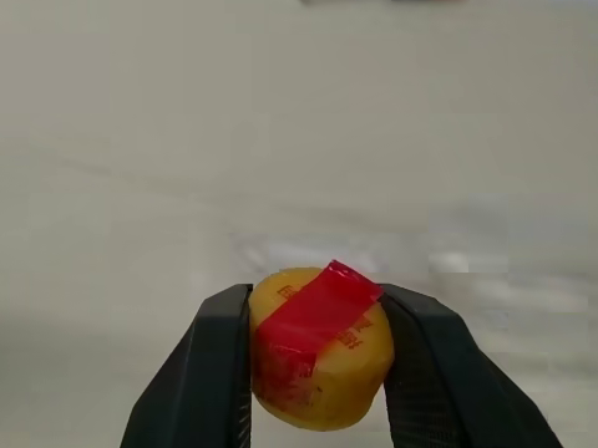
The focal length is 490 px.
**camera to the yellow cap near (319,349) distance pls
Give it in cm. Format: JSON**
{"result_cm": 7.5}

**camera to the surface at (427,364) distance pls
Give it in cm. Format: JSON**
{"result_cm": 7.0}

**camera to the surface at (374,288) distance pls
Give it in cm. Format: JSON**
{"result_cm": 8.9}

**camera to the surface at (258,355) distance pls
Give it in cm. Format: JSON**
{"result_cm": 7.9}

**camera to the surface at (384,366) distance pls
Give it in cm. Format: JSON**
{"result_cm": 8.0}

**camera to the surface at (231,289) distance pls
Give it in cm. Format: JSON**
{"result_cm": 9.2}

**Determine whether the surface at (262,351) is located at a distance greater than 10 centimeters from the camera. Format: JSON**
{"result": false}

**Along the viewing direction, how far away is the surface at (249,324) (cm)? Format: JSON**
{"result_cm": 8.1}

